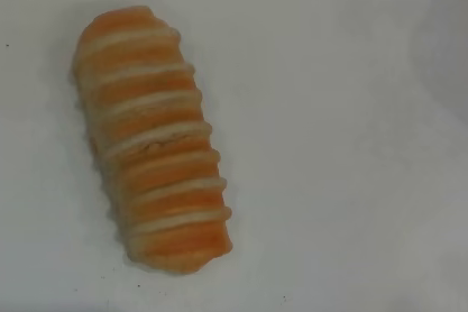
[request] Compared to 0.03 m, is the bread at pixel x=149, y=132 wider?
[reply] yep
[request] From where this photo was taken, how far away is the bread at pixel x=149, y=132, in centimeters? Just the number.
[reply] 32.5
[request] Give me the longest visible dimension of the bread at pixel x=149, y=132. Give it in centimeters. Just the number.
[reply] 13.3
